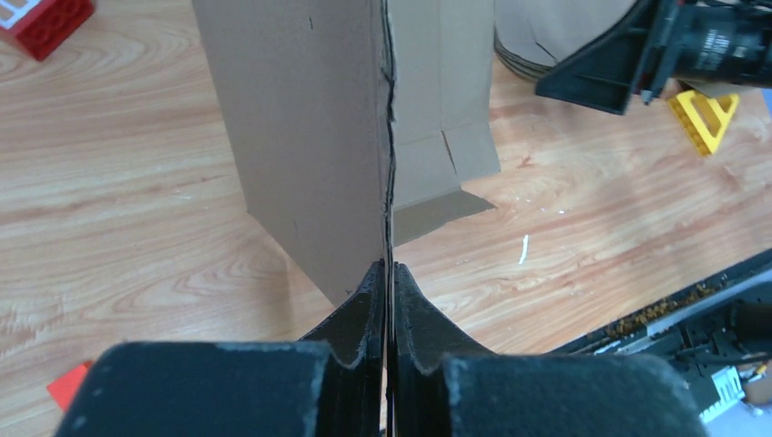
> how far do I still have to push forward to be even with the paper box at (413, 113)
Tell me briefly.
Around 25.2 cm to go.
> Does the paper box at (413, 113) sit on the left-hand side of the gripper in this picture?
nope
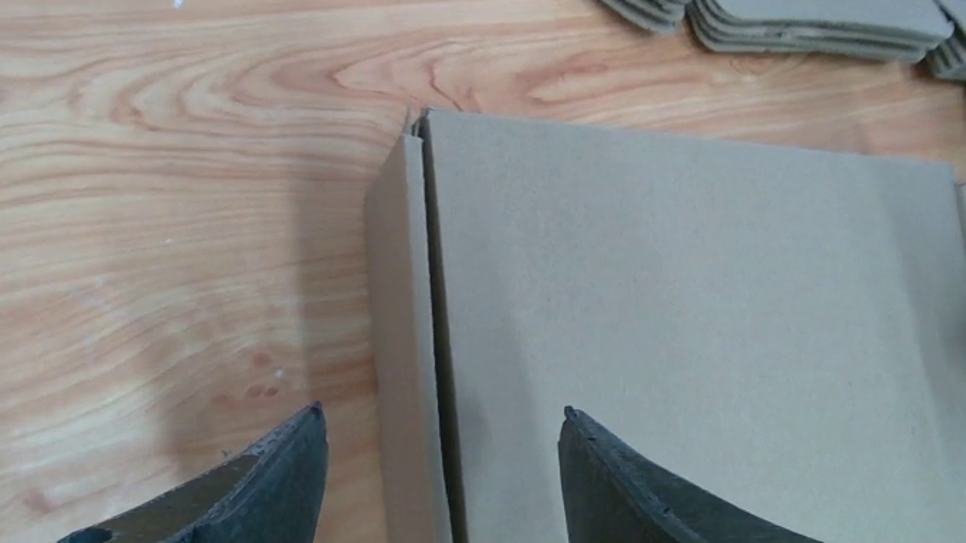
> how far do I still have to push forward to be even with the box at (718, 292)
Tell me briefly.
Around 6.8 cm to go.
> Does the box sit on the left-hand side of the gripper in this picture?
nope
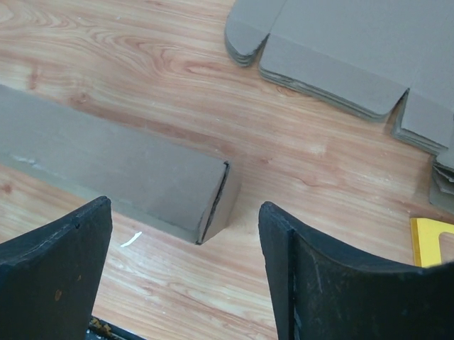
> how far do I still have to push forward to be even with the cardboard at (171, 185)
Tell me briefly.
Around 3.9 cm to go.
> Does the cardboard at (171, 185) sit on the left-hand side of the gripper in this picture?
yep
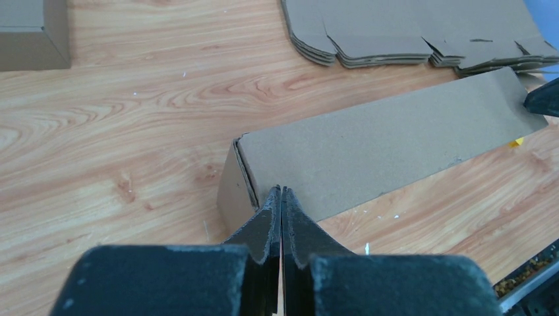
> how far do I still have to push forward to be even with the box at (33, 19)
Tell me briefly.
Around 19.6 cm to go.
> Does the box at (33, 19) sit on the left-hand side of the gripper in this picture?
yep
